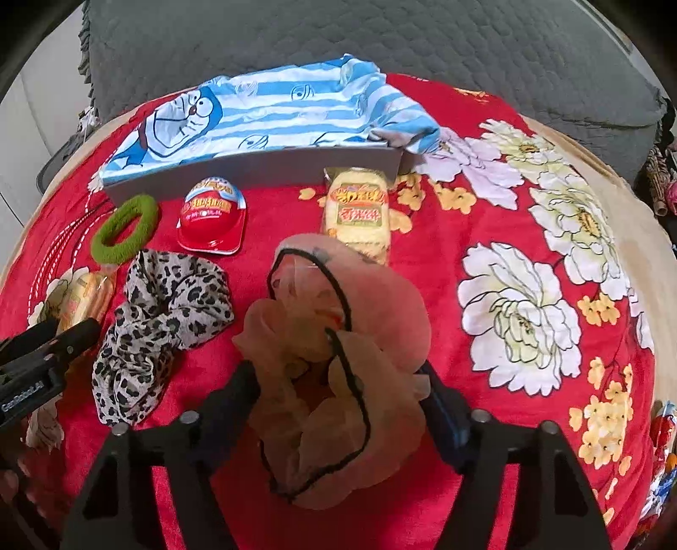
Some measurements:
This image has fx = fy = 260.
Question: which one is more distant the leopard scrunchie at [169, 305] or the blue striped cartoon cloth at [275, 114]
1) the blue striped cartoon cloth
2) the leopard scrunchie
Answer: 1

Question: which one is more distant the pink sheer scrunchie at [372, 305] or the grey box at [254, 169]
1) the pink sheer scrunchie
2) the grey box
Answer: 2

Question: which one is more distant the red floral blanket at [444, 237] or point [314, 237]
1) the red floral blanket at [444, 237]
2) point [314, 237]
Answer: 1

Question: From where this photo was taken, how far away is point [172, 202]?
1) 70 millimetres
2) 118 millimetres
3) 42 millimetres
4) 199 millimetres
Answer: 4

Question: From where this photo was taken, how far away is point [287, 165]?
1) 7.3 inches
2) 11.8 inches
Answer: 1

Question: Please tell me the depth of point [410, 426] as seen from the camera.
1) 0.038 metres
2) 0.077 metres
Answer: 2

